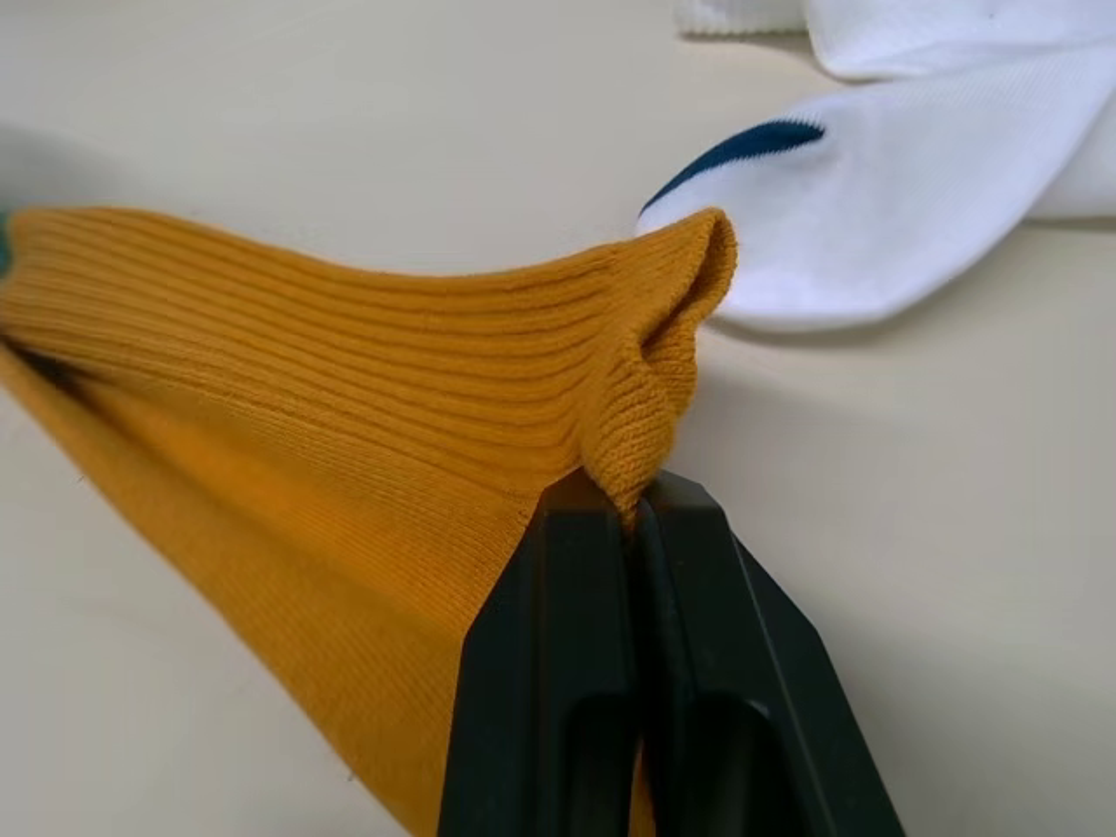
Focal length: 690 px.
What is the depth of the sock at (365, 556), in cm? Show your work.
Real size ≈ 9.7 cm
Edge pixels: (364, 779), (367, 272)
Apparent size = √((367 - 364)² + (779 - 272)²) = 507 px
Distance = focal length × real size / apparent size = 690 × 9.7 / 507 = 13.2 cm
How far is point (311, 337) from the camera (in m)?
0.144
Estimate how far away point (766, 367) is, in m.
0.149
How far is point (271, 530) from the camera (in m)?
0.128
